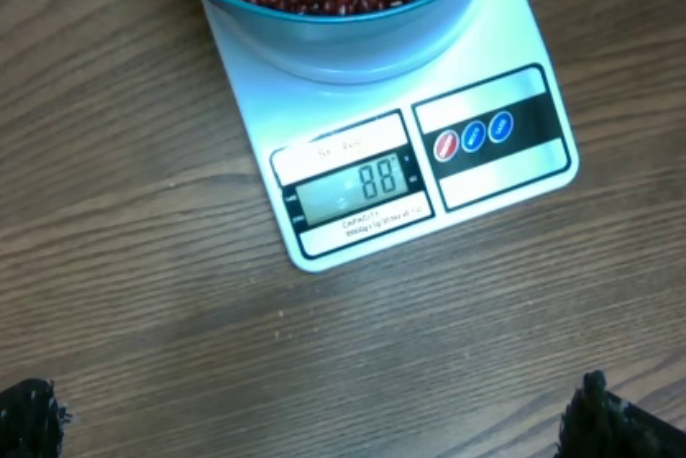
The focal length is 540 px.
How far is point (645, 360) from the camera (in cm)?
27.4
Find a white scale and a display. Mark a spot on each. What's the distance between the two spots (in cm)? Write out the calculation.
White scale: pixel (414, 150), depth ≈ 26.1 cm
Display: pixel (360, 186), depth ≈ 26.1 cm
Gap in the image plane ≈ 3.2 cm
Depth gap = 26.1 - 26.1 = 0.0 cm
Distance = sqrt(gap in the image plane^2 + depth gap^2) = sqrt(3.2^2 + 0.0^2) = 3.2 cm
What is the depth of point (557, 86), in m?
0.26
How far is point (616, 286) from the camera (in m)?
0.28
